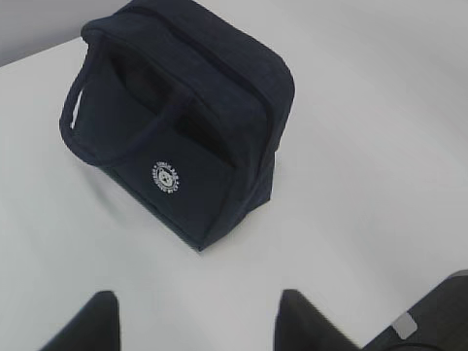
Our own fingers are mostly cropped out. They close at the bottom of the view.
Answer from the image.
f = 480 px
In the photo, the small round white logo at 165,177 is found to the left of the gripper.
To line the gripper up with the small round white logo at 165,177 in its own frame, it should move 3 cm left and 7 cm down.
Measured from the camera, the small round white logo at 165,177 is 46 cm away.
